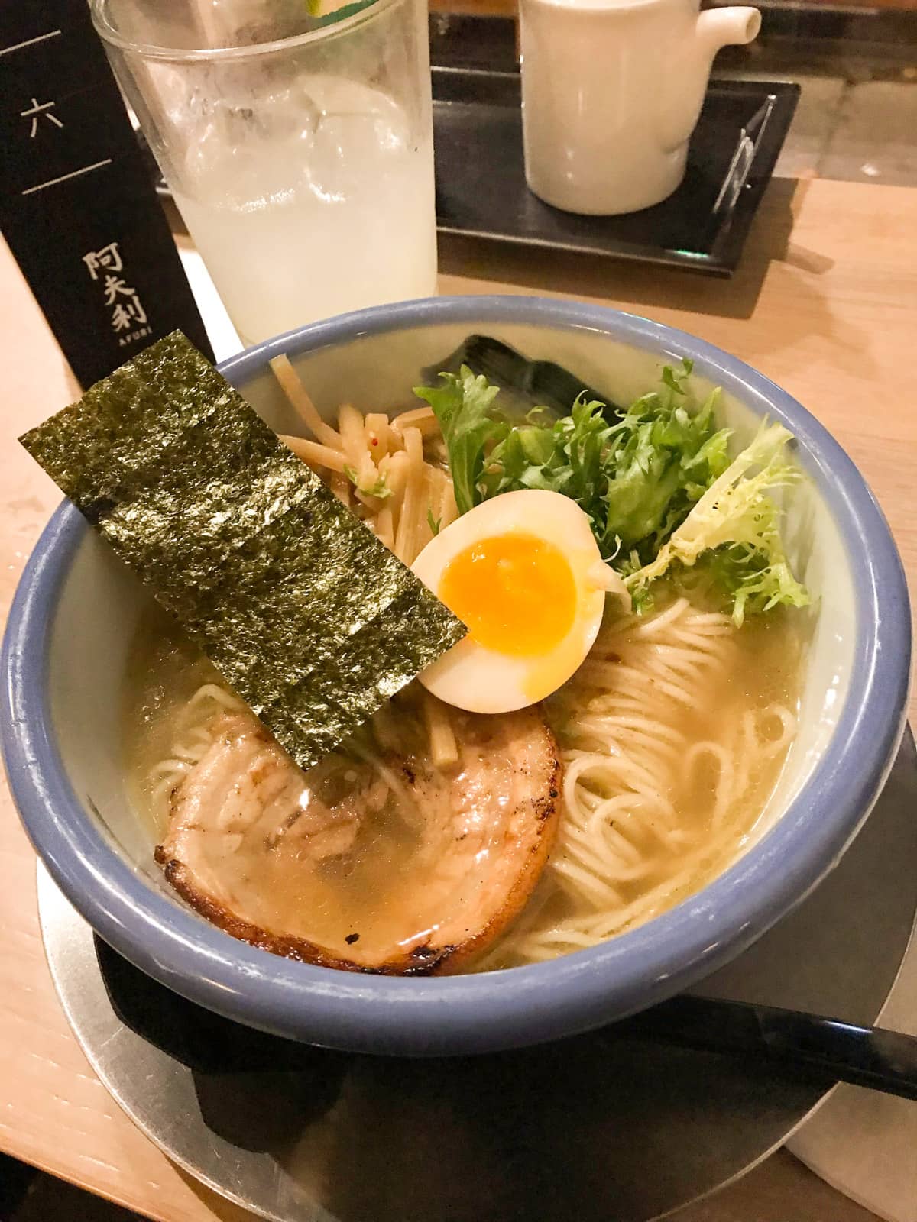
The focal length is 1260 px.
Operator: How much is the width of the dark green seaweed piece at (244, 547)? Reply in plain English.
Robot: 4.4 cm, roughly.
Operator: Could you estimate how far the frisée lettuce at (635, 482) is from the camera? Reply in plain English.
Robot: 28.6 cm, roughly.
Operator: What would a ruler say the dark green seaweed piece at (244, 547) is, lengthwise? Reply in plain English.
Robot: It's about 9.5 cm long.
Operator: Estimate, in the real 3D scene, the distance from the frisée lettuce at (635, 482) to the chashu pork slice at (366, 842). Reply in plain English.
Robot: roughly 10.0 cm
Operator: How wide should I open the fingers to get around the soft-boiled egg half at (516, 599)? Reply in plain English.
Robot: Something like 4.4 cm.
